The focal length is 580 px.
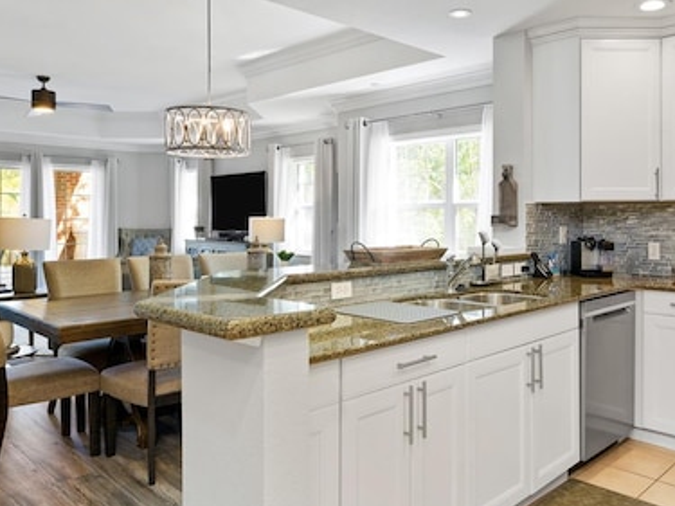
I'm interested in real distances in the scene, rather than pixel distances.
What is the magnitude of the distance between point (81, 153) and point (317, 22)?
6.30 metres

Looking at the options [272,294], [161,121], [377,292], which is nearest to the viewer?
[272,294]

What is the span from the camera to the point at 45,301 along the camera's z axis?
407 centimetres

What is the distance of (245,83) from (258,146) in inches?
63.5

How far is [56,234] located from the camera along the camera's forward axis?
9.15 metres

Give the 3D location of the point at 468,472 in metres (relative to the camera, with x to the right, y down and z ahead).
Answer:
(0.50, 0.82, 2.18)

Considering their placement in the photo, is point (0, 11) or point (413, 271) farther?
point (0, 11)

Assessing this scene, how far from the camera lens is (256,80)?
5634 mm

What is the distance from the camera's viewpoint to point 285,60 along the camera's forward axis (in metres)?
5.24

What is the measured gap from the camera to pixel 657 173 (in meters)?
3.30

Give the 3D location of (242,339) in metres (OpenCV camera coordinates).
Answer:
(-0.22, 0.20, 1.44)

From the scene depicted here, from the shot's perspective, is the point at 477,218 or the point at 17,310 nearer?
the point at 17,310

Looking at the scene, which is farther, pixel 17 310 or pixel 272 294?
pixel 17 310

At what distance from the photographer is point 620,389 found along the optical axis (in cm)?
311

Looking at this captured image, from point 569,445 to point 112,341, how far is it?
113 inches

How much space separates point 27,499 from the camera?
2.87 m

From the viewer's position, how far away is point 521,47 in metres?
3.47

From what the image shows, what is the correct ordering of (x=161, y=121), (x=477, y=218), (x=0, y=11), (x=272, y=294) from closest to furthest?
1. (x=272, y=294)
2. (x=0, y=11)
3. (x=477, y=218)
4. (x=161, y=121)

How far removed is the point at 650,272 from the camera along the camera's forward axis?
367 cm

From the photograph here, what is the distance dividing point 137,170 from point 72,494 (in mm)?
7586

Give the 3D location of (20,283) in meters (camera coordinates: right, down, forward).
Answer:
(-2.78, 0.26, 5.46)

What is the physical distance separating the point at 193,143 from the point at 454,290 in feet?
7.72

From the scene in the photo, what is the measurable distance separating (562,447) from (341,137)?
4058 millimetres
